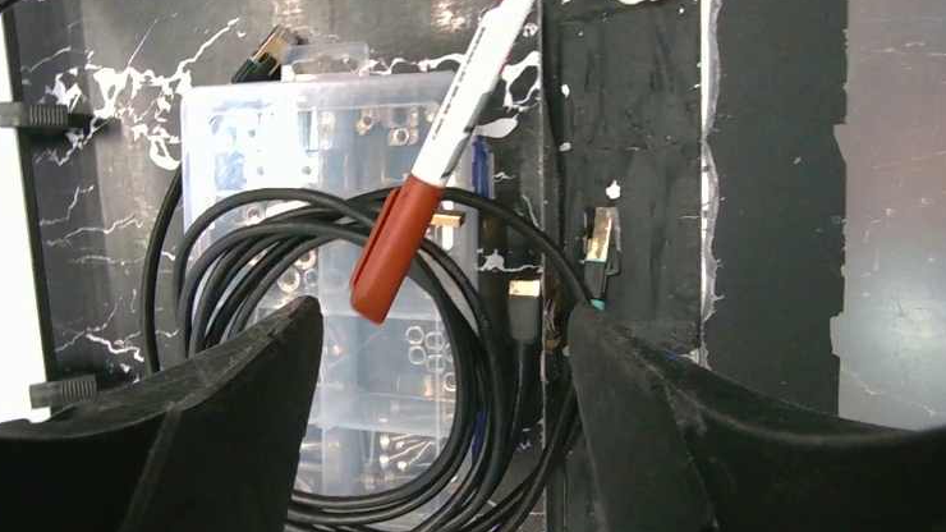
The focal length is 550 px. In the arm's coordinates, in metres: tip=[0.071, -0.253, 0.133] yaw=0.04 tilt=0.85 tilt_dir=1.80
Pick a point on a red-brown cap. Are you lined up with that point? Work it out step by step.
Red-brown cap: at (387, 256)
Spot straight below the gripper: (499, 269)
Offset right in the picture ≈ -0.013 m
Offset up in the picture ≈ 0.015 m
Picture right, in the arm's axes = (cos(yaw), sin(yaw)) = (cos(0.04), sin(0.04)) = (0.999, 0.040)
Picture up, in the arm's axes = (-sin(yaw), cos(yaw)) = (-0.040, 0.999)
Move = offset right · picture right + offset up · picture up = -0.013 · (0.999, 0.040) + 0.015 · (-0.040, 0.999) = (-0.014, 0.014) m
Target = tip + move = (0.071, -0.253) + (-0.014, 0.014) = (0.057, -0.239) m
Distance to move = √((-0.014)² + 0.014²) = 0.01980 m
Lined up (within 0.02 m)? 0.01980 < 0.02, so yes
